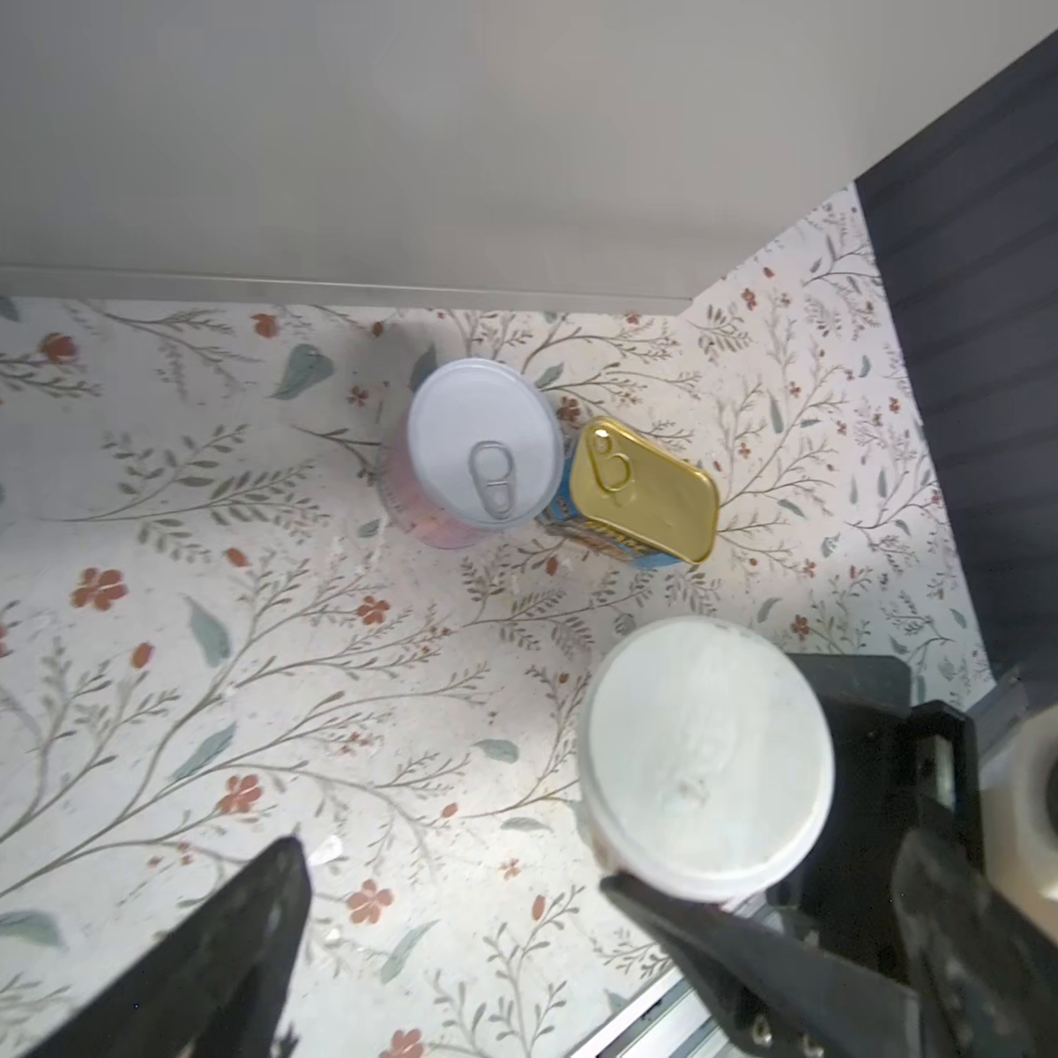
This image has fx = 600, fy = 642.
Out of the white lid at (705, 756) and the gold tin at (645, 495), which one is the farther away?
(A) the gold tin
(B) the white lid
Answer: A
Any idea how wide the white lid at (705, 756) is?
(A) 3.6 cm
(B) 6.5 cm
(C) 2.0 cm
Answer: B
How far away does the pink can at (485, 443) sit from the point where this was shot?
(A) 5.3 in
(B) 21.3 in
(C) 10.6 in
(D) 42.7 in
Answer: C
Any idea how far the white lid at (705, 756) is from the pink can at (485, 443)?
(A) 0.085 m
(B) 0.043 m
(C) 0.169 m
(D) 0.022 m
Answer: C
